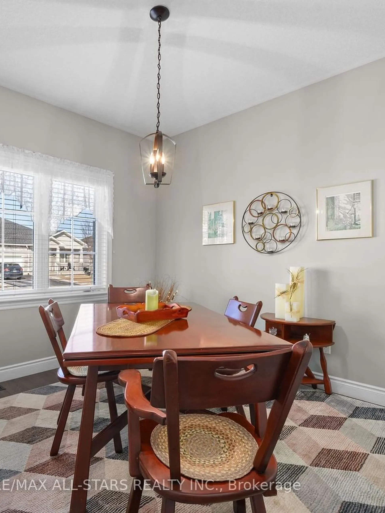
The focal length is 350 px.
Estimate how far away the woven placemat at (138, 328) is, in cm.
171.1
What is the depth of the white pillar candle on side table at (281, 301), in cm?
302.7
